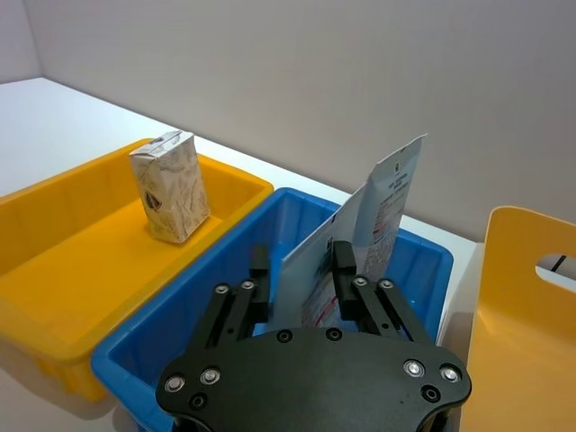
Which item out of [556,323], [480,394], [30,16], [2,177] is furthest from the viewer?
[30,16]

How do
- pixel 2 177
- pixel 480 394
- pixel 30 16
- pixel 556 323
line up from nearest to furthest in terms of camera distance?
pixel 480 394, pixel 556 323, pixel 2 177, pixel 30 16

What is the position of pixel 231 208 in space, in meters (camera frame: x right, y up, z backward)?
(-0.062, 0.006, -0.384)

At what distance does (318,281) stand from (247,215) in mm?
156

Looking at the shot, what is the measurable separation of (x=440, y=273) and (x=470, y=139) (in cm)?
19.4

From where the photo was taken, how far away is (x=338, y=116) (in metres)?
0.458

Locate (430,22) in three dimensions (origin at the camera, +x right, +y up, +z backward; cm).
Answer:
(14.4, 19.6, -35.7)

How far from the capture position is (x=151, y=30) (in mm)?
524

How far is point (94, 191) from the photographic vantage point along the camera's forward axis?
0.355 m

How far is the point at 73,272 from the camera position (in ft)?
1.029

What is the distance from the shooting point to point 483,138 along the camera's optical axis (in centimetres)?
39.1

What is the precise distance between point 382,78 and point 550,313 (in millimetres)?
293

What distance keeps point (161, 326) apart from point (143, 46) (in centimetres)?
48.7

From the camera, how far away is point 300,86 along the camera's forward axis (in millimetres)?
461

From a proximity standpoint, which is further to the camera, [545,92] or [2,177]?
[2,177]

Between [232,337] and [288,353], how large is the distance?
0.028 metres

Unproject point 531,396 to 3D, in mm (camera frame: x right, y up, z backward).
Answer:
(191, -144, -276)

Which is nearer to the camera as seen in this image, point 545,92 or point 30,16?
point 545,92

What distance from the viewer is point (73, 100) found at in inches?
23.87

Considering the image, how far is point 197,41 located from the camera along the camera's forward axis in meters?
0.497

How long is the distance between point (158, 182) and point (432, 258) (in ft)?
0.812

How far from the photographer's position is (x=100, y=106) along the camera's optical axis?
23.67 inches

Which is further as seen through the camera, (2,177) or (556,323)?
(2,177)
